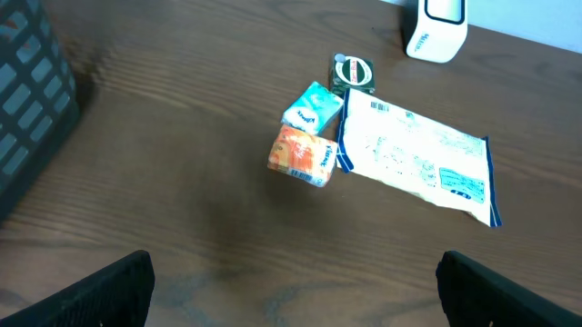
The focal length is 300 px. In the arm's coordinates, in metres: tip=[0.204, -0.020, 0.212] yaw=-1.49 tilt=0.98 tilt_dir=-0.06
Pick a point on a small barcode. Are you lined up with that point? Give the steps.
Small barcode: at (378, 105)
Going straight down, the gripper lands at: (245, 306)
Error right in the image ≈ 0.150 m
Error up in the image ≈ 0.236 m
Image right, in the arm's axes = (cos(yaw), sin(yaw)) = (cos(-1.49), sin(-1.49)) = (0.081, -0.997)
Image up, in the arm's axes = (-sin(yaw), cos(yaw)) = (0.997, 0.081)
Move = error right · image right + error up · image up = 0.150 · (0.081, -0.997) + 0.236 · (0.997, 0.081) = (0.247, -0.130) m
New position = tip + move = (0.204, -0.020) + (0.247, -0.130) = (0.451, -0.150) m
Length of the move = √(0.247² + (-0.130)²) = 0.279 m
Lined up (within 0.02 m)? 0.279 ≥ 0.02, so no
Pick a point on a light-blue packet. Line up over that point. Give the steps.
Light-blue packet: at (310, 113)
Going straight down, the gripper lands at: (245, 306)
Error right in the image ≈ 0.061 m
Error up in the image ≈ 0.217 m
Image right, in the arm's axes = (cos(yaw), sin(yaw)) = (cos(-1.49), sin(-1.49)) = (0.081, -0.997)
Image up, in the arm's axes = (-sin(yaw), cos(yaw)) = (0.997, 0.081)
Move = error right · image right + error up · image up = 0.061 · (0.081, -0.997) + 0.217 · (0.997, 0.081) = (0.221, -0.043) m
New position = tip + move = (0.204, -0.020) + (0.221, -0.043) = (0.425, -0.063) m
Length of the move = √(0.221² + (-0.043)²) = 0.225 m
Lined up before the move (within 0.02 m)? 0.225 ≥ 0.02, so no
